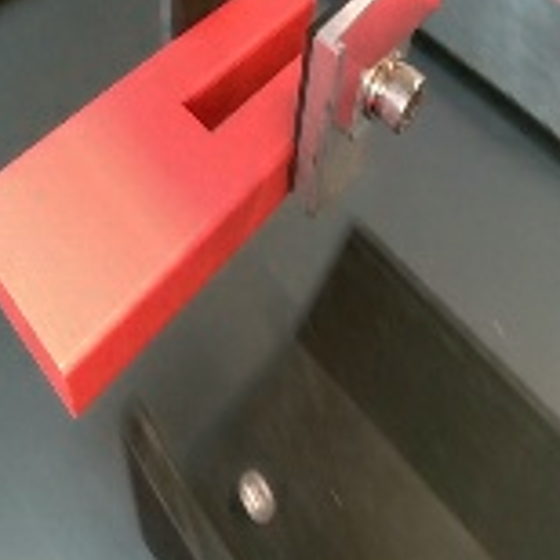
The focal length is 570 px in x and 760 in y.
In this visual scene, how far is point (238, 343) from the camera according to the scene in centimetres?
22.3

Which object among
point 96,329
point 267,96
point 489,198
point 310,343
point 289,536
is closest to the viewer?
point 96,329

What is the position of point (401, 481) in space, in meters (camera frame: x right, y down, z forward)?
(0.041, 0.051, 0.203)

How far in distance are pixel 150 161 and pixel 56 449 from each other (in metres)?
0.112

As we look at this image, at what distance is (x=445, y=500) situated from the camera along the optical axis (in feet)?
0.661

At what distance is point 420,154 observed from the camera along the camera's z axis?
276mm

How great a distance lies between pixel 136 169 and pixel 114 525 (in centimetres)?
11.0

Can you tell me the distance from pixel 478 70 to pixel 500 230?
66mm

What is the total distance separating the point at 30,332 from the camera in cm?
10.1

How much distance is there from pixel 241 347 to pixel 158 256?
11.6 cm

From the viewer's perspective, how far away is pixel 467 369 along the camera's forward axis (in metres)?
0.195

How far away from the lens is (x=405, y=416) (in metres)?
0.205

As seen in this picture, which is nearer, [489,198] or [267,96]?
[267,96]

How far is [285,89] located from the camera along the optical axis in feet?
0.436

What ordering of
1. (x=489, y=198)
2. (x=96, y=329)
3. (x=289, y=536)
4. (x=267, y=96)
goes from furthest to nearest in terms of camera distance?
(x=489, y=198) > (x=289, y=536) > (x=267, y=96) > (x=96, y=329)

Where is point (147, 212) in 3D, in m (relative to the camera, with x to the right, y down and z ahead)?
(-0.027, -0.010, 0.113)

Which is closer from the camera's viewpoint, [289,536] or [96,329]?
[96,329]

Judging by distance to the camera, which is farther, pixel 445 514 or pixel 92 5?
pixel 92 5

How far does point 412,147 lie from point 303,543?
152mm

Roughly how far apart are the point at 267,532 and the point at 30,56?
0.204m

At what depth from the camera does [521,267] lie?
0.842 feet

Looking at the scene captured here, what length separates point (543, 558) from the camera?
19.0 cm

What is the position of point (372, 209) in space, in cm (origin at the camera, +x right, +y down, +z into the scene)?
(4.1, -2.4, 25.9)
